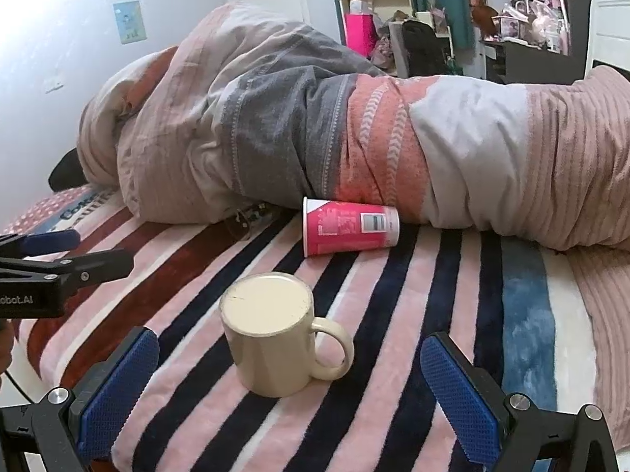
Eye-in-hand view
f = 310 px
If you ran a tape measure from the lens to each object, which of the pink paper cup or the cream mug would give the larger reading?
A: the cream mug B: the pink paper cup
B
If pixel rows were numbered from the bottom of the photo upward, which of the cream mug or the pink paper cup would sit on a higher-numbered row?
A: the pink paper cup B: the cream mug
A
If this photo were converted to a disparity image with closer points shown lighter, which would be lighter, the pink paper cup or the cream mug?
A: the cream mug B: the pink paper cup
A
